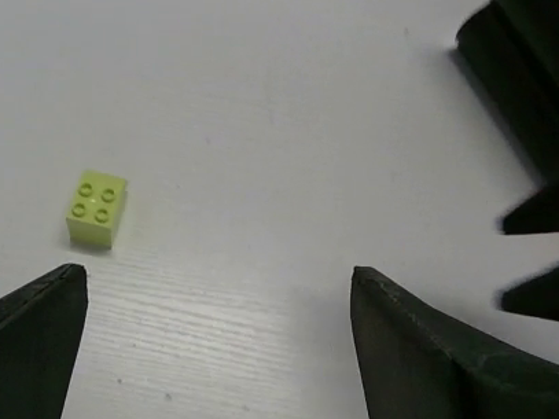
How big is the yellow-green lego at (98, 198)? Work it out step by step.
Real size ≈ 5.4 cm
Edges: (87, 243), (105, 173)
Size in pixels = √((105 − 87)² + (243 − 173)²) = 72 px
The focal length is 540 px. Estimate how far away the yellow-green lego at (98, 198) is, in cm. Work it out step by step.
Depth = focal length × real size / size in pixels = 540 × 5.4 / 72 = 40.5 cm
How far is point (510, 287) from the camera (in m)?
0.290
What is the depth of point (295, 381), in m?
0.388
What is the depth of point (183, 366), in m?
0.379
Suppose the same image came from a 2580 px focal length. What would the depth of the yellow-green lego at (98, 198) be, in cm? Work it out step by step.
Depth = focal length × real size / size in pixels = 2580 × 5.4 / 72 = 193.5 cm
